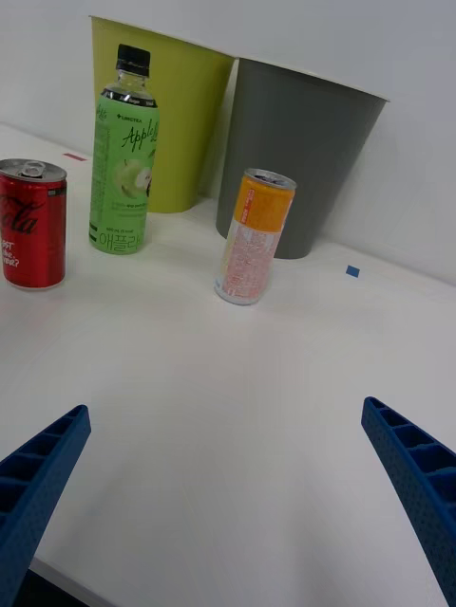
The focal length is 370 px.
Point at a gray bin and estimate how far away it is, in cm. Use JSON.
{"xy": [313, 134], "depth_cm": 43.6}
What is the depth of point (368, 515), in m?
0.23
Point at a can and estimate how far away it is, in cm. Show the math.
Location: (32, 203)
Edge pixels: (33, 160), (33, 287)
Apparent span = 287 − 160 = 127 px
Real span ≈ 11.0 cm
Depth = focal length × real span ÷ apparent span = 370 × 11.0 ÷ 127 = 32.0 cm
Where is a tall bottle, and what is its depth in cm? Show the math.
Location: (127, 123)
Edge pixels: (117, 254), (132, 46)
Apparent span = √((132 − 117)² + (254 − 46)²) = 209 px
Real span ≈ 20.5 cm
Depth = focal length × real span ÷ apparent span = 370 × 20.5 ÷ 209 = 36.3 cm
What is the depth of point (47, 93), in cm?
72.4
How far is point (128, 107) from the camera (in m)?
0.35
